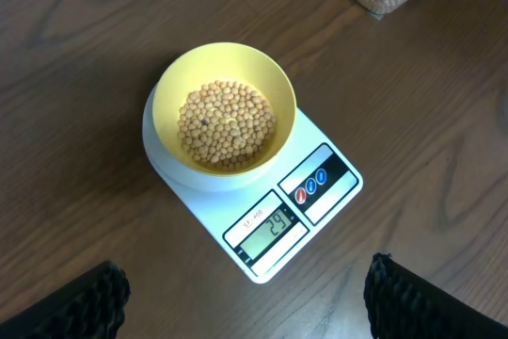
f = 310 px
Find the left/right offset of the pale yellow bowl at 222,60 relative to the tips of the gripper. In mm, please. For the pale yellow bowl at 222,60: 22 millimeters to the left.
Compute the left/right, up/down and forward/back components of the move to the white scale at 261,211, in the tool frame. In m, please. The fingertips will meet the white scale at 261,211 after a gripper-frame move of 0.015 meters to the right, 0.094 meters down and 0.178 meters forward.
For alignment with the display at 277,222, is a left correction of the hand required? No
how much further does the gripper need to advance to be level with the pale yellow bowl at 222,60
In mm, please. I'd say 225 millimeters.
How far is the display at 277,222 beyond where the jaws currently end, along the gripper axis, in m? About 0.173 meters.
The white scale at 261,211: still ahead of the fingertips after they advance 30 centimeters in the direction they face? No
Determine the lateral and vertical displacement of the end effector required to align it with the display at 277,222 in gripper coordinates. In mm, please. The in-plane displacement from the gripper axis to the display at 277,222 amounts to 29 millimeters to the right and 104 millimeters down.
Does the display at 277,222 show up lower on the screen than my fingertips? No.
